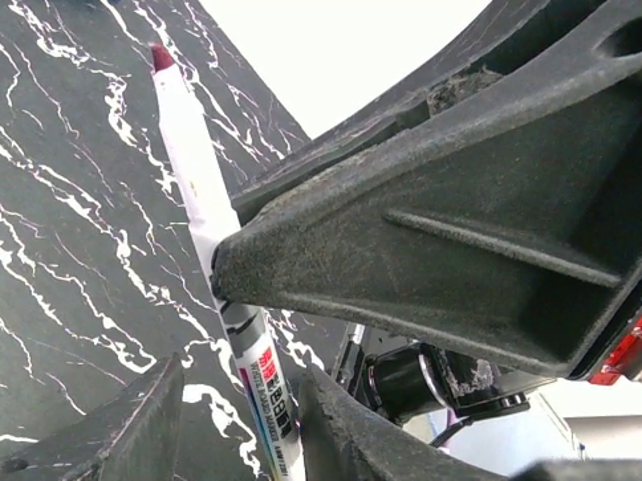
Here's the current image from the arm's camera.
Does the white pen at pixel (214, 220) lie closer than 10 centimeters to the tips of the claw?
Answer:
yep
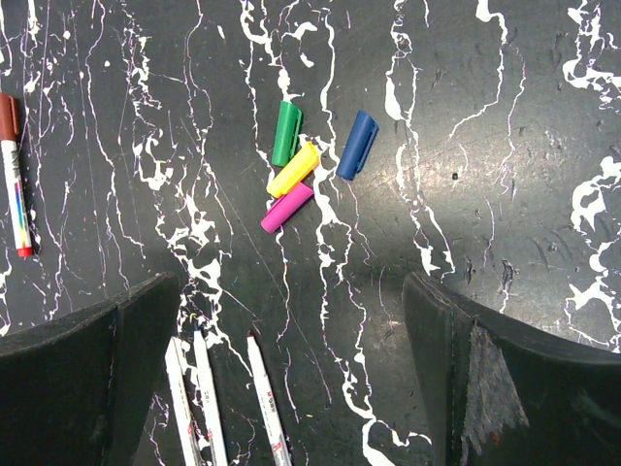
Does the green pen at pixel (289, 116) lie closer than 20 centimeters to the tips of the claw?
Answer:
yep
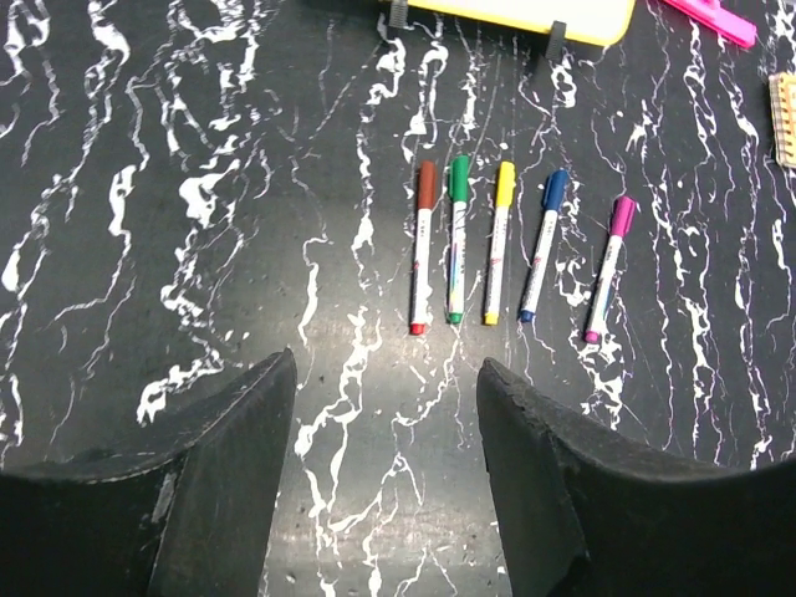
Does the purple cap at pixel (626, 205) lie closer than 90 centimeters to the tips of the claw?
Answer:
yep
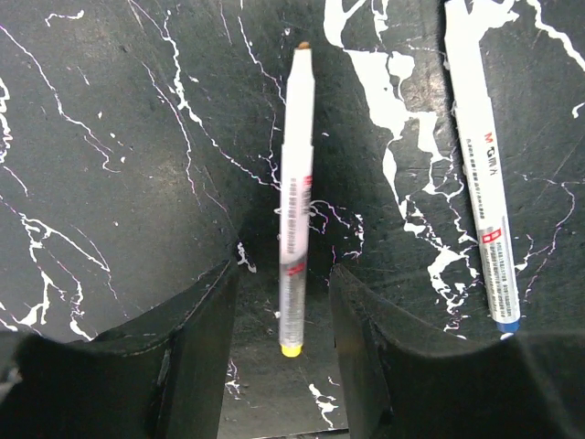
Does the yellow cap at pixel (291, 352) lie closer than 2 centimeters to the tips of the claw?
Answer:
nope
